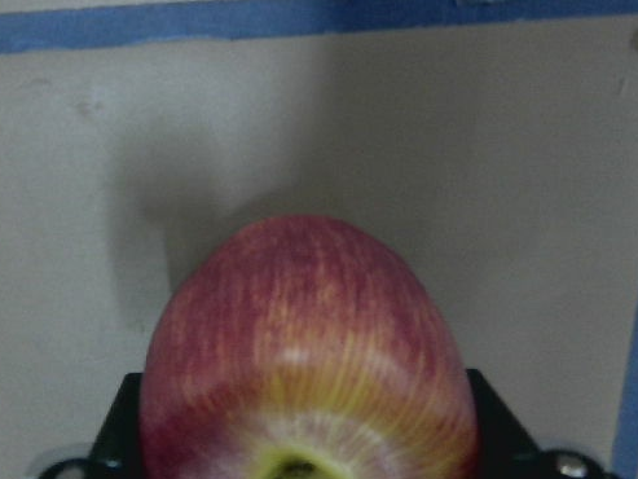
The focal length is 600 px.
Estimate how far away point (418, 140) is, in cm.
15.9
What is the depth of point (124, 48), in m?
0.151
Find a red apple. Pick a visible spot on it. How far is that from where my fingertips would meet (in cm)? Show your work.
Where the fingertips would meet: at (299, 393), depth ≈ 16.0 cm
Red apple: at (303, 367), depth ≈ 12.9 cm
Ahead = object depth − fingertip depth = 12.9 − 16.0 = -3.1 cm
Right of the fingertips ≈ -0.2 cm
Down from the fingertips ≈ -1.7 cm
Straight-line distance = √(ahead² + right² + down²) = √((-3.1)² + (-0.2)² + (-1.7)²) = 3.5 cm
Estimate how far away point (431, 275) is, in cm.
17.2
